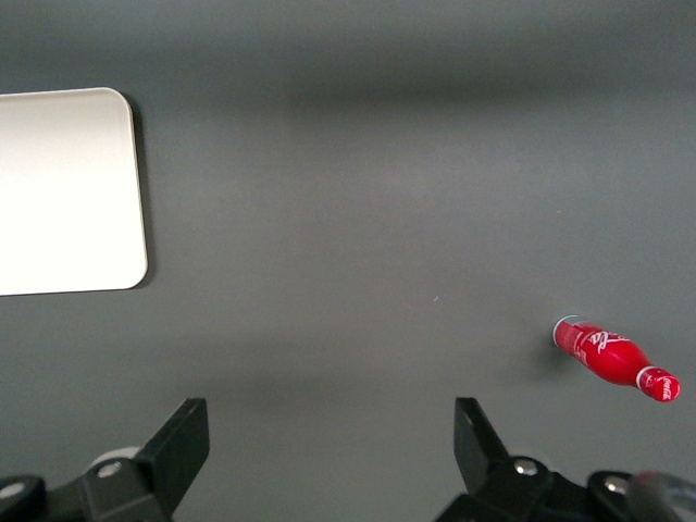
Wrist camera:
[request] Laying a cloth over one half of the frame, left or right, which half leaves the red cap at (656, 381) covered?
[reply] right
[request] Stitching this image onto the left end of a panorama, would the red cap at (656, 381) sit nearer the stitch line than the far edge?
[reply] yes
